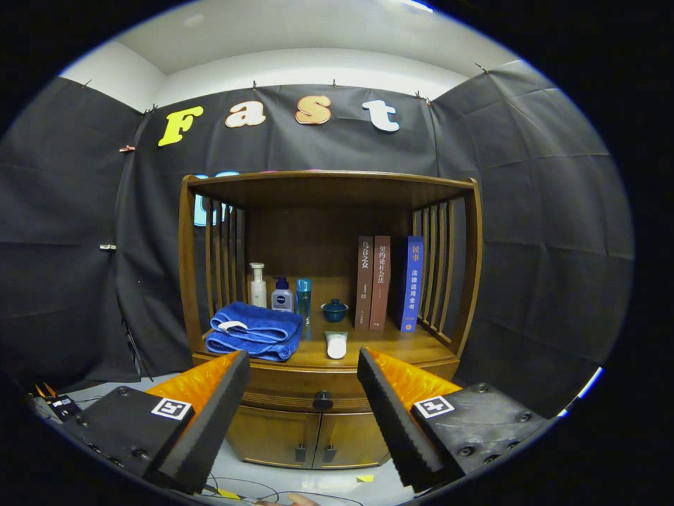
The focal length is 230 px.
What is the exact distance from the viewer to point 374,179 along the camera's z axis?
1.238ft

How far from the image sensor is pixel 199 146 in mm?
974

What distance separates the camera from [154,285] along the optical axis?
944 mm

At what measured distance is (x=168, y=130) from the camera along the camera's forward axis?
90.7cm

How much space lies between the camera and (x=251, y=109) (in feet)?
3.412

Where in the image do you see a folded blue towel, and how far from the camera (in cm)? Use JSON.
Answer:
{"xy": [255, 330], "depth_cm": 40.4}

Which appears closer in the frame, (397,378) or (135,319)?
(397,378)

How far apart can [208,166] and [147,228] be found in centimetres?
50.7

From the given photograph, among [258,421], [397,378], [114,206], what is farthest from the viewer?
[114,206]

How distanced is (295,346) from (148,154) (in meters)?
1.407

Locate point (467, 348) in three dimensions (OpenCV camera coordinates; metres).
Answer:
(0.668, 0.519, 0.914)

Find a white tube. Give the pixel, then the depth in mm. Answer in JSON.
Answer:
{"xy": [336, 344], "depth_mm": 406}

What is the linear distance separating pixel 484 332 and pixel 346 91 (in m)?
1.738

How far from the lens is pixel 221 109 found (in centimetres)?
99.7

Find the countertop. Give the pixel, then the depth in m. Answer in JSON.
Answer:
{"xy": [404, 348], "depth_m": 0.441}

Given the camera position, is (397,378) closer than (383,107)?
Yes

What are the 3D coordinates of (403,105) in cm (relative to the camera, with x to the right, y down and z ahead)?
(48.4, -111.3, 117.5)

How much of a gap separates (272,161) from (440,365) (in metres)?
1.168

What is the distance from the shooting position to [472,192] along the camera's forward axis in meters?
0.386

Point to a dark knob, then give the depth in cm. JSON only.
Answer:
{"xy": [323, 400], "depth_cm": 31.3}

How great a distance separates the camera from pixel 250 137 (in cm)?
104.2

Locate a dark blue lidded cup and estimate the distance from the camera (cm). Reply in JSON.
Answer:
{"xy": [334, 310], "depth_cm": 59.4}
